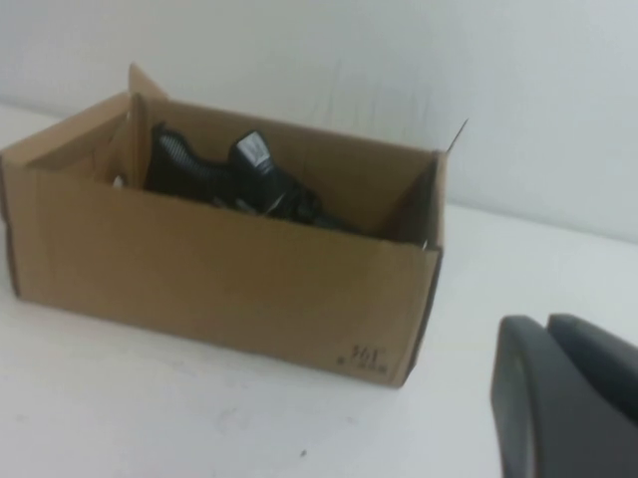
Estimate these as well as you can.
front-most of the spot at (164, 338), the spot at (214, 112): the spot at (164, 338)
farther of the spot at (369, 227) and the spot at (484, 451): the spot at (369, 227)
deeper object, the spot at (449, 298) vs the spot at (436, 18): the spot at (436, 18)
range to the spot at (570, 137): 72.6 centimeters
the spot at (164, 338) distance from the spot at (570, 137): 53.6 centimeters
straight-line distance the spot at (436, 18) to the spot at (369, 227): 27.2 centimeters
